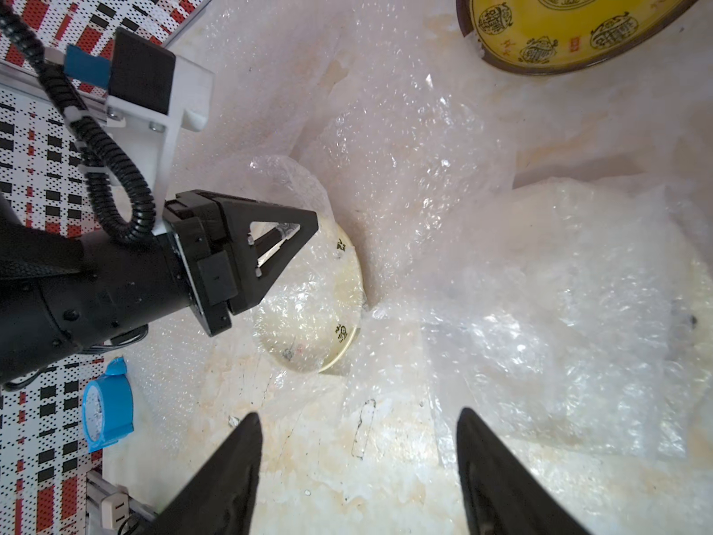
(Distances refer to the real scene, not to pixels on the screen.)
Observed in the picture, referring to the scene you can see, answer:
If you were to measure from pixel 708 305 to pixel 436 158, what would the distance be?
181 millimetres

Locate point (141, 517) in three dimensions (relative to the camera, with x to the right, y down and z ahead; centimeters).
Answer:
(-34.7, 37.6, 48.6)

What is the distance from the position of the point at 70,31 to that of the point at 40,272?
2.111ft

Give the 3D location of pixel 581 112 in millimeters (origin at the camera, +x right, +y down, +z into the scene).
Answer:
(148, -95, 197)

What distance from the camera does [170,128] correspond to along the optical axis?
6.25 inches

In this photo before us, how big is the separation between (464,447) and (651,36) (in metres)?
0.24

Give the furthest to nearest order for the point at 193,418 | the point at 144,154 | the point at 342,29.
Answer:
the point at 193,418 → the point at 342,29 → the point at 144,154

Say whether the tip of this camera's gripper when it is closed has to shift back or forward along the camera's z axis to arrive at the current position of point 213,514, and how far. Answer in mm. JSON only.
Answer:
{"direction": "back", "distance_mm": 29}

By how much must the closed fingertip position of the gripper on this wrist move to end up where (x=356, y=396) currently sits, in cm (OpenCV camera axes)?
(0.1, 6.2, 18.3)

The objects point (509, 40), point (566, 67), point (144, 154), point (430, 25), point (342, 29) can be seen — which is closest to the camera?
point (144, 154)

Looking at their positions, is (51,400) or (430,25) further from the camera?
(51,400)

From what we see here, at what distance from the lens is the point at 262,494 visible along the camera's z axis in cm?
34.0

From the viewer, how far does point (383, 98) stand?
27.6 cm

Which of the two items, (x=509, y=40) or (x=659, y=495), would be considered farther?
(x=509, y=40)

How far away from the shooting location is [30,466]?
554 mm

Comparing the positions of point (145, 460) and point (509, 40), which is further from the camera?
point (145, 460)

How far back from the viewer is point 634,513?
0.18m

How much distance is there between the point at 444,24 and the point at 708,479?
327mm

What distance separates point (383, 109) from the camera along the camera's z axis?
0.28 metres

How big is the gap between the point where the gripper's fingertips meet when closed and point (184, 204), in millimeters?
159

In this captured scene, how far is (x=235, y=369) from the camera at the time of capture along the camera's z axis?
1.225 feet

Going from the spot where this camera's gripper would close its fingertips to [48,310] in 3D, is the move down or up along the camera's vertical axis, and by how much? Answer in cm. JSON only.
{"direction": "up", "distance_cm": 3.0}

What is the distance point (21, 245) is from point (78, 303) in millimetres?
33

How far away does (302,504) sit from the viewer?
1.016 feet

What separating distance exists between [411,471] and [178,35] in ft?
2.29

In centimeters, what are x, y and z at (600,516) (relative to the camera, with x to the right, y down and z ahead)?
(14.8, 14.1, 18.5)

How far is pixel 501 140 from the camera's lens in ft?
0.73
